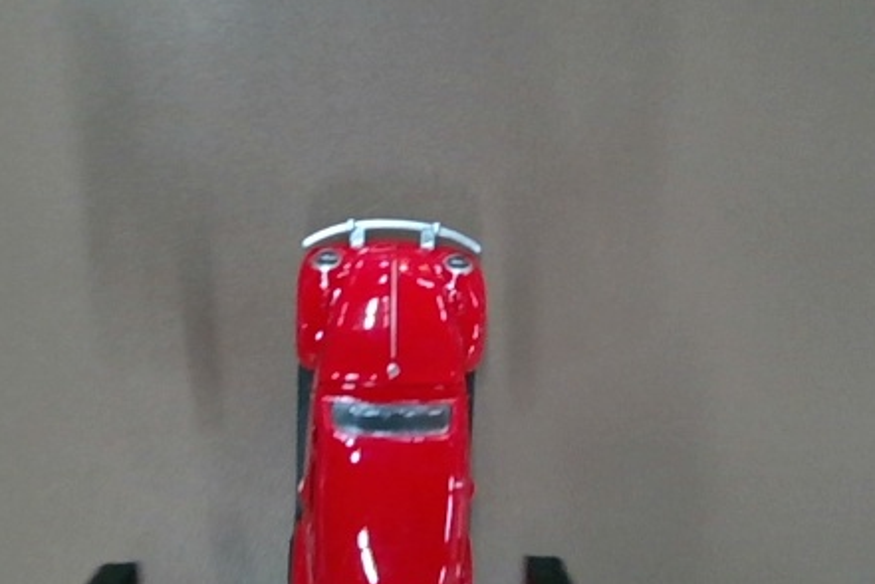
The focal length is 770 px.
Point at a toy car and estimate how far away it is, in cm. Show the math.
Pixel: (391, 294)
Edge pixels: (299, 446), (470, 451)
Apparent size = √((470 - 299)² + (451 - 446)²) = 171 px
True size ≈ 3.8 cm
Depth = focal length · true size / apparent size = 770 · 3.8 / 171 = 17.1 cm
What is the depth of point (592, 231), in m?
0.20
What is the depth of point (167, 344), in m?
0.19
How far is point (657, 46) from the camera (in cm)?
19.1
